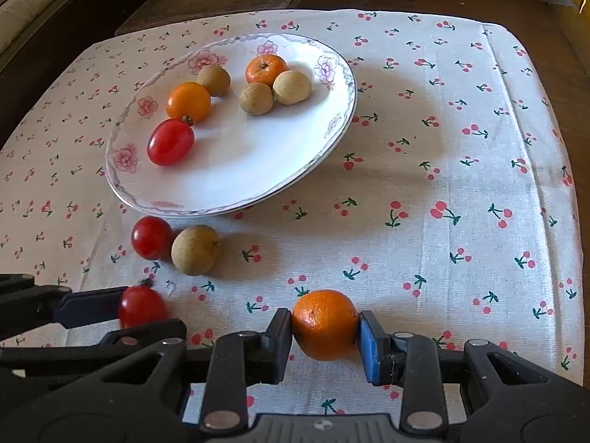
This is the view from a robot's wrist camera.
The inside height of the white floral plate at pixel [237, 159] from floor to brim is 1.2 inches.
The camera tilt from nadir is 30°.
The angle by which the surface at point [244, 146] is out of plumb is 89°.
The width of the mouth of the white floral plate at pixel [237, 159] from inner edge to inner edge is 6.6 inches.
